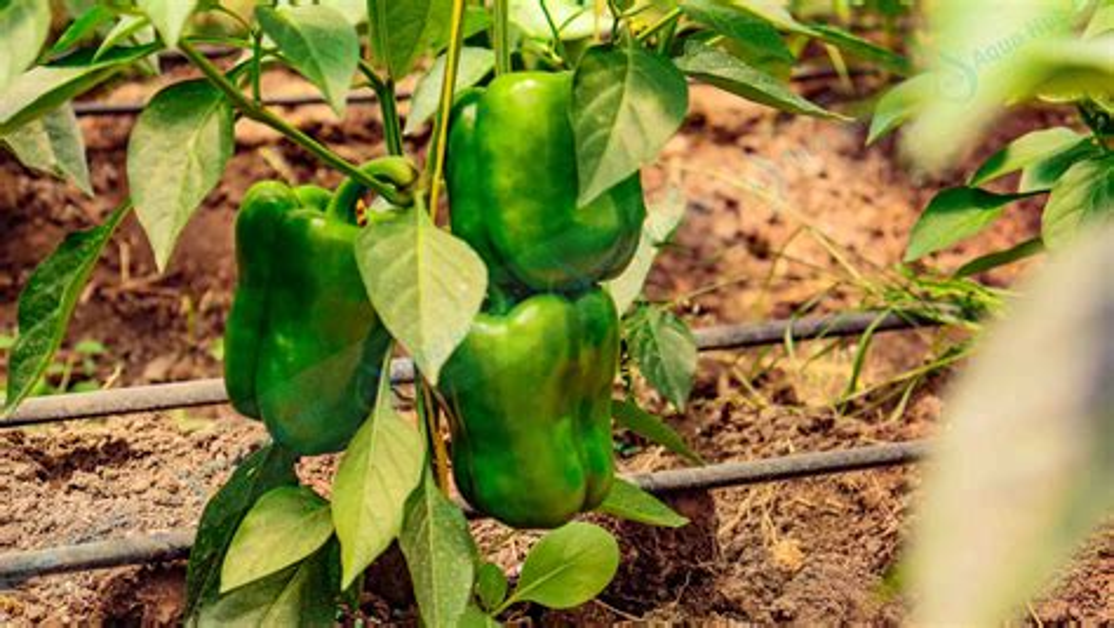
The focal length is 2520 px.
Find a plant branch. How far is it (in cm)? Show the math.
Location: (290, 128)
Edges: (179, 48), (407, 205)
Size in the image = √((407 − 179)² + (205 − 48)²) = 277 px
Real size ≈ 9.7 cm
Depth = focal length × real size ÷ size in the image = 2520 × 9.7 ÷ 277 = 88.2 cm
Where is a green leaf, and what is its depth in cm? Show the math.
Location: (374, 485)
Edges: (346, 586), (388, 379)
Size in the image = √((388 − 346)² + (586 − 379)²) = 211 px
Real size ≈ 7.3 cm
Depth = focal length × real size ÷ size in the image = 2520 × 7.3 ÷ 211 = 87.2 cm
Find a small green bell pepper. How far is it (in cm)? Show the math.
Location: (304, 314)
Edges: (302, 452), (306, 186)
Size in the image = √((306 − 302)² + (452 − 186)²) = 266 px
Real size ≈ 9.8 cm
Depth = focal length × real size ÷ size in the image = 2520 × 9.8 ÷ 266 = 92.8 cm
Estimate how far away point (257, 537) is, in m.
0.911
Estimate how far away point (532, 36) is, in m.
0.993
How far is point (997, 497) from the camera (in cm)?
39.3
